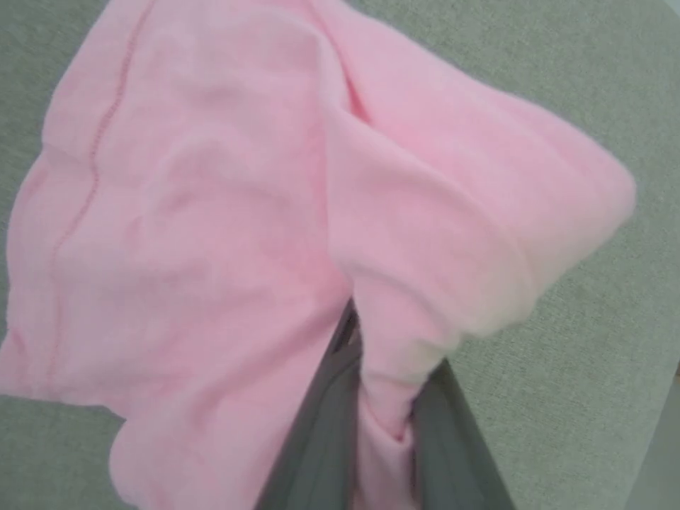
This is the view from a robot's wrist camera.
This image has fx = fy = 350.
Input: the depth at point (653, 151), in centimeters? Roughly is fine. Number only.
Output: 23
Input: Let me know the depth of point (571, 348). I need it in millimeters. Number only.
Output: 197
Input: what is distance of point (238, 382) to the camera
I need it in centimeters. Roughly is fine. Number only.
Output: 13
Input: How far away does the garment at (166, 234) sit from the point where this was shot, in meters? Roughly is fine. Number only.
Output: 0.14
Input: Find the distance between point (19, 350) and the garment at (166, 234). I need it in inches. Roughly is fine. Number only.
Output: 3
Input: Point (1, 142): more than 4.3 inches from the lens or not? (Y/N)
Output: Y
